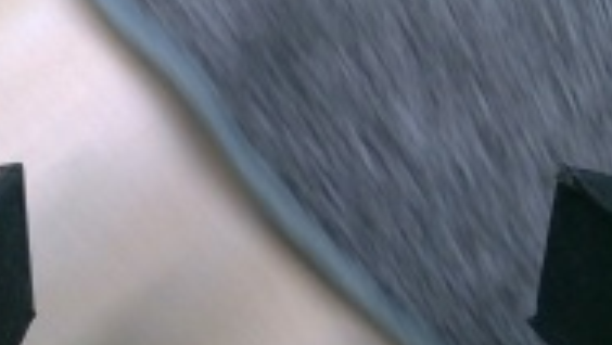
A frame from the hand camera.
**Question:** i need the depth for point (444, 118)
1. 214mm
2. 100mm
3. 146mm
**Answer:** 3.

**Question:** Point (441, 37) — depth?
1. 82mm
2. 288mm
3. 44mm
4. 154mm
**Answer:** 4.

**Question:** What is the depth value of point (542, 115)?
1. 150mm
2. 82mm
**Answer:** 1.

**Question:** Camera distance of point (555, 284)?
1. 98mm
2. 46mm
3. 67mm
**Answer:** 1.

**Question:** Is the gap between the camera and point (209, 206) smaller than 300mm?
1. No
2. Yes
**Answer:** 2.

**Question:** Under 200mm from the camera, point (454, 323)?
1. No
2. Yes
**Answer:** 2.

